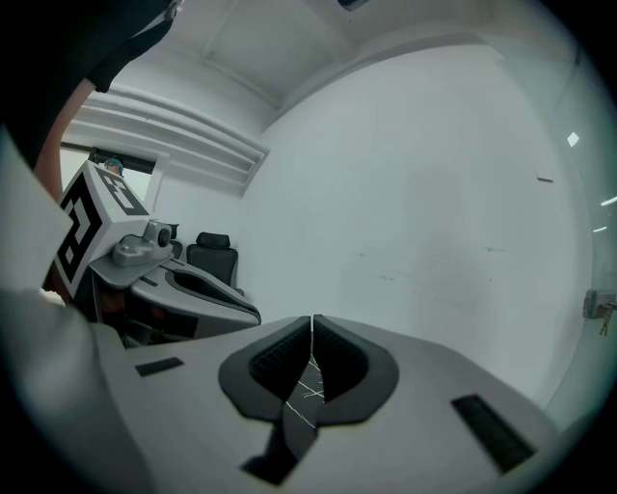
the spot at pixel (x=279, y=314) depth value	89cm
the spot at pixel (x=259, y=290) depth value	107cm
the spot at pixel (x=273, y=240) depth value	102cm
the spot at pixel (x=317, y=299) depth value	71cm
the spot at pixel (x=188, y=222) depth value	116cm
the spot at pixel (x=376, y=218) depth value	58cm
